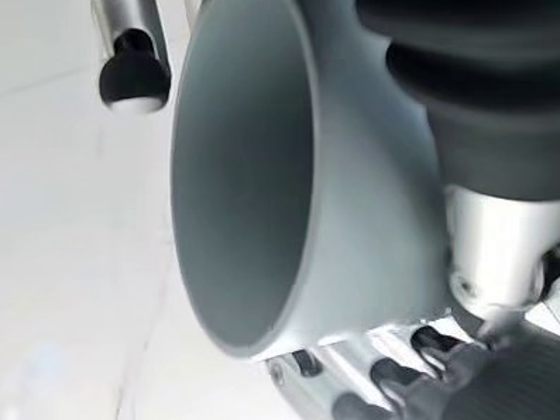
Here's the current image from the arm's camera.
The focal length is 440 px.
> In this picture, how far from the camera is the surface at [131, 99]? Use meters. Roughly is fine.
0.13 meters
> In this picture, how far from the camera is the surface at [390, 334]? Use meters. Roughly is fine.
0.14 meters
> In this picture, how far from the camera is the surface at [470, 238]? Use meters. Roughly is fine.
0.08 meters
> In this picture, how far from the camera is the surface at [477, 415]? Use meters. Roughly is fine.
0.11 meters
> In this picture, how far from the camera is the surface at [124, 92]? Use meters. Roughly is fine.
0.12 meters
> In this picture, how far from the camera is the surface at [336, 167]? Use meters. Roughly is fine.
0.08 meters
